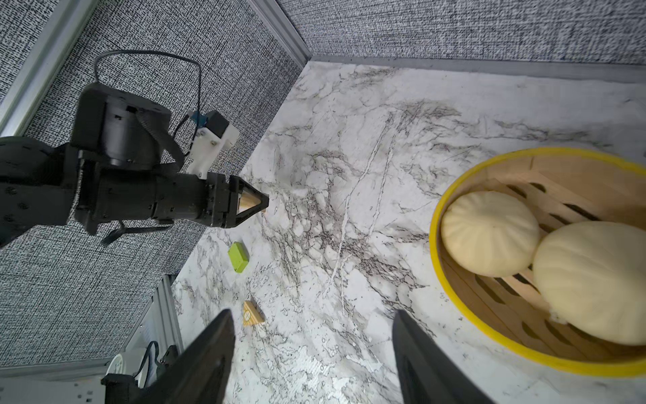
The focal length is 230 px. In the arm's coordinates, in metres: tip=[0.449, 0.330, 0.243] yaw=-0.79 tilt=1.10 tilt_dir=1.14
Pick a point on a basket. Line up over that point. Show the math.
Basket: pixel (575, 186)
Spot straight below the gripper: (425, 328)
Gap right in the picture ≈ 0.159 m
Gap up in the picture ≈ 0.103 m
Picture right, in the arm's axes = (cos(yaw), sin(yaw)) = (cos(-0.79), sin(-0.79)) = (0.704, -0.710)
Picture up, in the arm's axes = (-sin(yaw), cos(yaw)) = (0.710, 0.704)
Move = gap right * picture right + gap up * picture up = 0.159 * (0.704, -0.710) + 0.103 * (0.710, 0.704) = (0.185, -0.040) m
New position = tip + move = (0.449, 0.330) + (0.185, -0.040) = (0.634, 0.290) m
Distance to move = sqrt(0.185^2 + (-0.040)^2) = 0.189 m
Lined up before the move (within 0.02 m)? 0.189 >= 0.02, so no
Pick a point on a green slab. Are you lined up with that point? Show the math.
Green slab: pixel (239, 258)
Spot straight below the gripper: (425, 328)
Gap right in the picture ≈ -0.336 m
Gap up in the picture ≈ 0.124 m
Picture right, in the arm's axes = (cos(yaw), sin(yaw)) = (cos(-0.79), sin(-0.79)) = (0.704, -0.710)
Picture up, in the arm's axes = (-sin(yaw), cos(yaw)) = (0.710, 0.704)
Move = gap right * picture right + gap up * picture up = -0.336 * (0.704, -0.710) + 0.124 * (0.710, 0.704) = (-0.149, 0.326) m
New position = tip + move = (0.449, 0.330) + (-0.149, 0.326) = (0.300, 0.656) m
Distance to move = sqrt((-0.149)^2 + 0.326^2) = 0.358 m
Lined up (within 0.02 m)? 0.358 >= 0.02, so no
